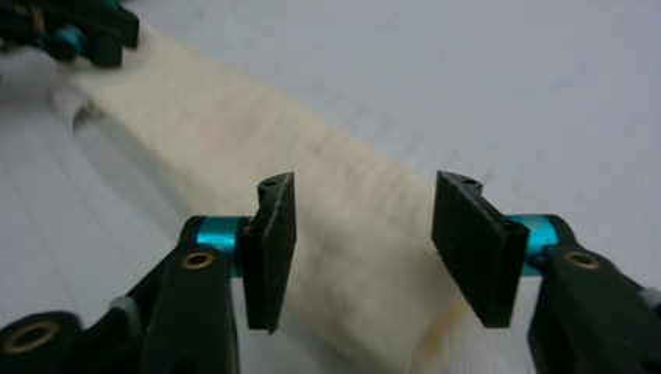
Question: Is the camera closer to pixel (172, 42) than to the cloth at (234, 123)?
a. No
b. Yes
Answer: a

